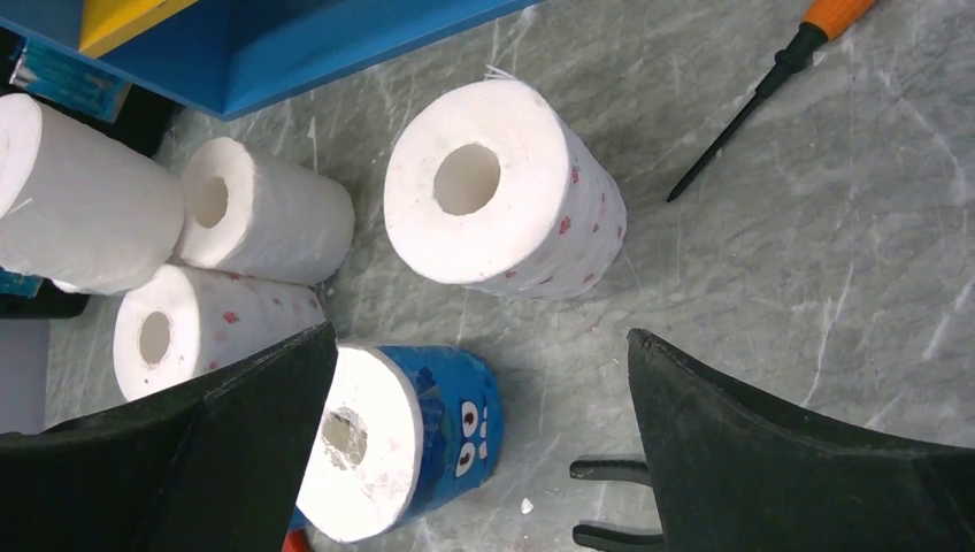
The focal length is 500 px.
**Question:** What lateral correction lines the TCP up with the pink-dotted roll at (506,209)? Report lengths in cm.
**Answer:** Right 1.0 cm.

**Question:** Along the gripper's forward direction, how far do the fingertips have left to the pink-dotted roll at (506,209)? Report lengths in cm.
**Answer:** 9.9 cm.

